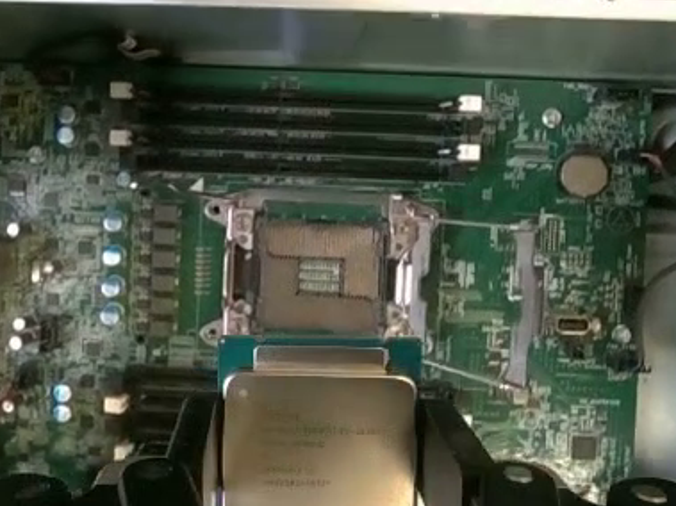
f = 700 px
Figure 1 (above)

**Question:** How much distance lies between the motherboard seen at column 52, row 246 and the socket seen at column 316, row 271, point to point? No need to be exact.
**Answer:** Somewhere around 12 centimeters.

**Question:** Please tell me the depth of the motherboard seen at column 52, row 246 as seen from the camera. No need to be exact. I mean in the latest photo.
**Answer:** Around 31 centimeters.

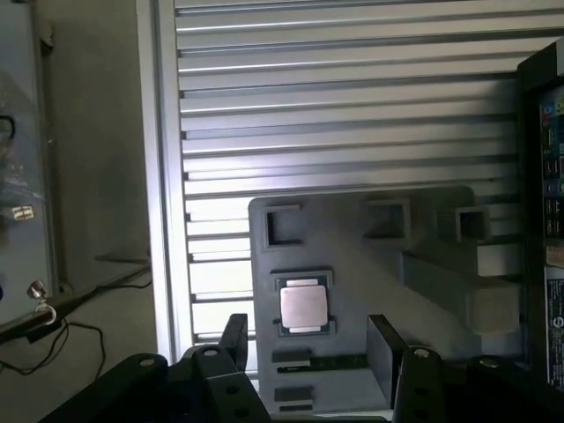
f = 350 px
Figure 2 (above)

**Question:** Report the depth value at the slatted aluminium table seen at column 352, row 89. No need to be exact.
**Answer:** Estimated at 33 centimeters.

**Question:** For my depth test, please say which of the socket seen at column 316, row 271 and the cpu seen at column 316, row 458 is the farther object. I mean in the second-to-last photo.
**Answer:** The socket is farther.

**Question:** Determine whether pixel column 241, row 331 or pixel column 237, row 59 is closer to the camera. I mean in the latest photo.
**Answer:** The nearer one is pixel column 241, row 331.

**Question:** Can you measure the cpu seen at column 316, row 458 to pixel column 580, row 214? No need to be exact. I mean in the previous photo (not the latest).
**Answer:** I'd say 22 centimeters.

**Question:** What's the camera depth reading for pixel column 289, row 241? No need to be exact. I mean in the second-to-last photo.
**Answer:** 31 centimeters.

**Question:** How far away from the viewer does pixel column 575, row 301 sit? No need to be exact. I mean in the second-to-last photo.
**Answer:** I'd estimate 33 centimeters.

